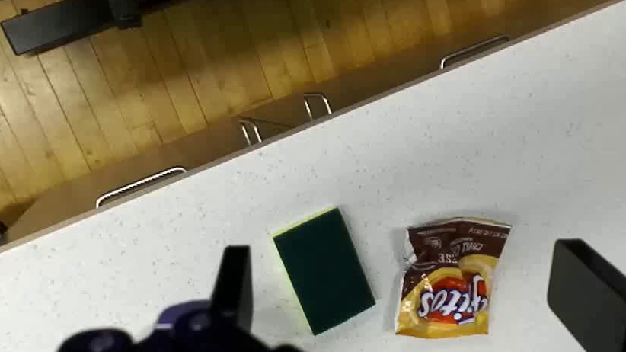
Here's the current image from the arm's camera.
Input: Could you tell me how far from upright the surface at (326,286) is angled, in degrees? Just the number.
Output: 90
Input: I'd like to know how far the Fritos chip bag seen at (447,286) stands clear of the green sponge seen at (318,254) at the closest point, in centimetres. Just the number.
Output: 2.6
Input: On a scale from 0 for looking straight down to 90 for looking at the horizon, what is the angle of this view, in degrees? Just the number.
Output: 19
